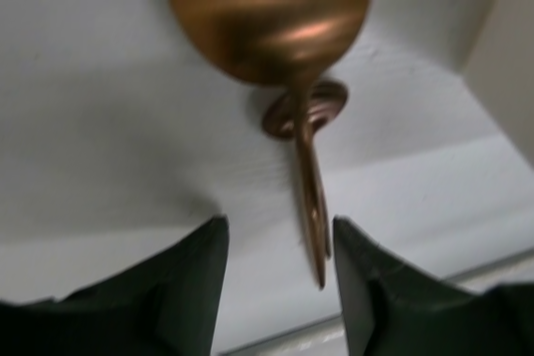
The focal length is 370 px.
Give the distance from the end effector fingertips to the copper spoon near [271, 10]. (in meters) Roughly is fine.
Estimated at 0.09 m.
